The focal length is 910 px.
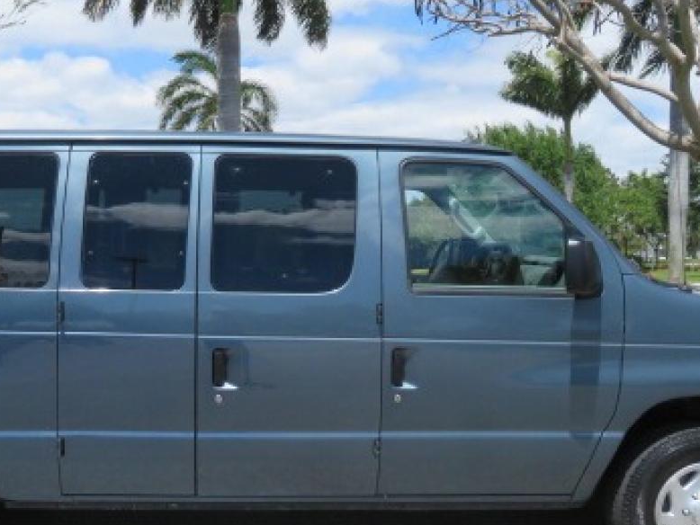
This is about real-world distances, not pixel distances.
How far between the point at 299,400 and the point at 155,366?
2.24ft

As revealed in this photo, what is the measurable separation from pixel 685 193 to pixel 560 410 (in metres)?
23.2

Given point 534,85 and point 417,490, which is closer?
point 417,490

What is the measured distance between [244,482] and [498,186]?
188 centimetres

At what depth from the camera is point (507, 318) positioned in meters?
4.34

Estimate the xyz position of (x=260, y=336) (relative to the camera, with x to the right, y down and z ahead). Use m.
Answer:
(-0.41, 0.34, 4.15)

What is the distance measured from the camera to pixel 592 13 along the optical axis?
1414cm

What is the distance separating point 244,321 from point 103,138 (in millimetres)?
1113

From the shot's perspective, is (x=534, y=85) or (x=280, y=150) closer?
(x=280, y=150)

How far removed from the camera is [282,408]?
13.7 ft

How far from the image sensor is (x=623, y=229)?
60560mm

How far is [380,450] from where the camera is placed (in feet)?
13.9

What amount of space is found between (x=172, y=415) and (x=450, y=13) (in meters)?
10.0

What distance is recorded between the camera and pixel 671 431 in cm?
457

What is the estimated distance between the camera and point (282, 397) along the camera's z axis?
4160 mm

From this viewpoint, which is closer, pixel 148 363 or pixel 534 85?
pixel 148 363

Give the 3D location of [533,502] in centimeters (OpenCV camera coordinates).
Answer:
(88, 116, 445)

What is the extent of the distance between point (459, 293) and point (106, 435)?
1.77 metres

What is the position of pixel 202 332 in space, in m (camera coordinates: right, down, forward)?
(-0.68, 0.32, 4.12)

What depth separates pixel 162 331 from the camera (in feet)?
13.4

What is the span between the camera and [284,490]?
4.23m
